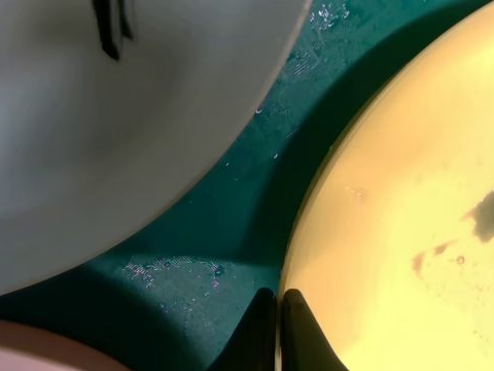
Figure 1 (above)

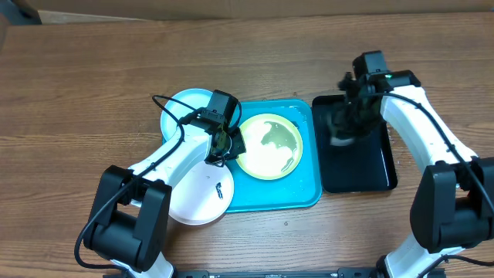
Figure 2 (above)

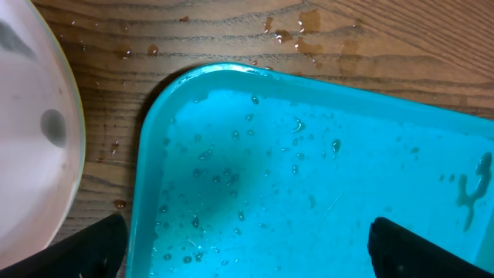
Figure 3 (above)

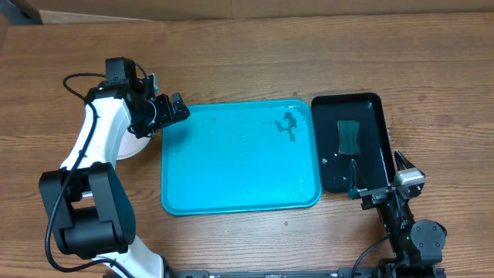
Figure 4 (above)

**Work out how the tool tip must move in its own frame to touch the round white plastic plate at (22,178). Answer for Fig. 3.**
left by 4.4 inches, up by 0.1 inches, forward by 1.2 inches

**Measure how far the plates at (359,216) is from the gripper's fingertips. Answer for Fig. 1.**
about 1.5 inches

